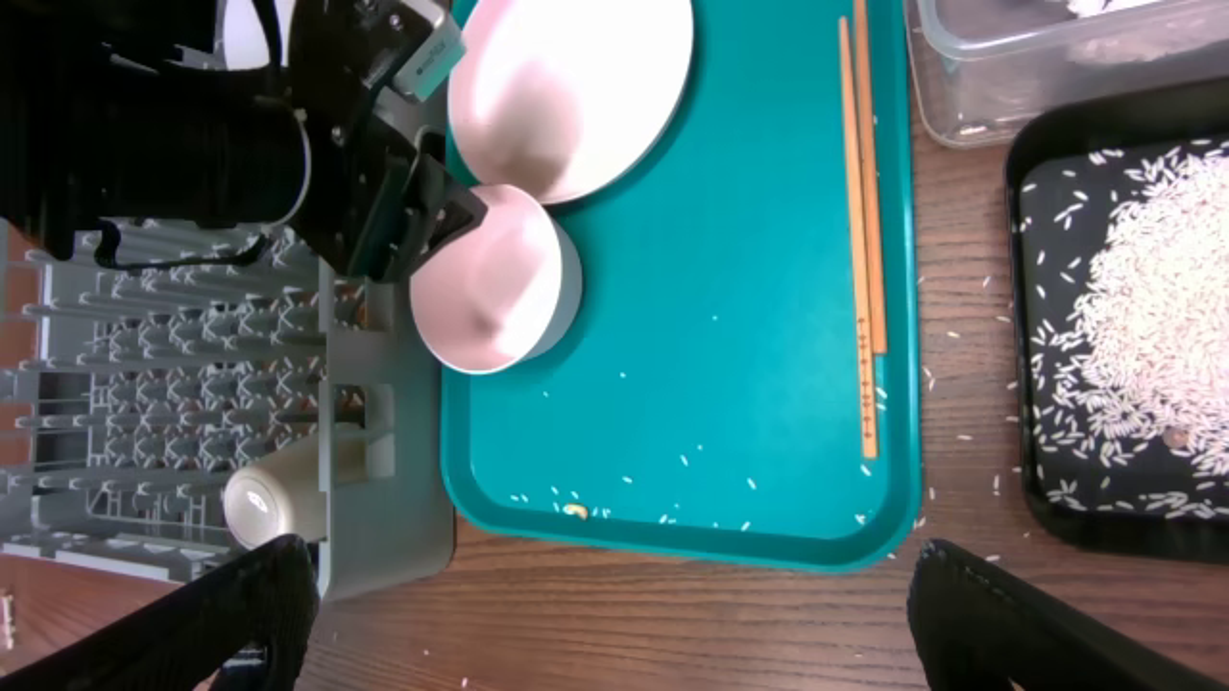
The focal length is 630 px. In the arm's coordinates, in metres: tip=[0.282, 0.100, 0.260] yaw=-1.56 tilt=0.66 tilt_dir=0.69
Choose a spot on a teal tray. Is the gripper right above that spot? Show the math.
Teal tray: at (688, 400)
Going straight down, the gripper lands at: (827, 440)
Gap right in the image ≈ -0.080 m
Gap up in the image ≈ 0.021 m
Image right, in the arm's axes = (cos(yaw), sin(yaw)) = (cos(-1.56), sin(-1.56)) = (0.011, -1.000)
Image up, in the arm's axes = (-sin(yaw), cos(yaw)) = (1.000, 0.011)
Move = gap right × image right + gap up × image up = -0.080 × (0.011, -1.000) + 0.021 × (1.000, 0.011) = (0.020, 0.080) m
Target = tip + move = (0.282, 0.100) + (0.020, 0.080) = (0.302, 0.180) m
Length of the move = √(0.020² + 0.080²) = 0.082 m
Lined up (within 0.02 m)? 0.082 ≥ 0.02, so no
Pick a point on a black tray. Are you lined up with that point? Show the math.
Black tray: at (1133, 121)
Going straight down, the gripper lands at: (827, 440)
Gap right in the image ≈ 0.132 m
Gap up in the image ≈ 0.144 m
Image right, in the arm's axes = (cos(yaw), sin(yaw)) = (cos(-1.56), sin(-1.56)) = (0.011, -1.000)
Image up, in the arm's axes = (-sin(yaw), cos(yaw)) = (1.000, 0.011)
Move = gap right × image right + gap up × image up = 0.132 × (0.011, -1.000) + 0.144 × (1.000, 0.011) = (0.145, -0.130) m
Target = tip + move = (0.282, 0.100) + (0.145, -0.130) = (0.427, -0.030) m
Length of the move = √(0.145² + (-0.130)²) = 0.195 m
Lined up (within 0.02 m)? 0.195 ≥ 0.02, so no
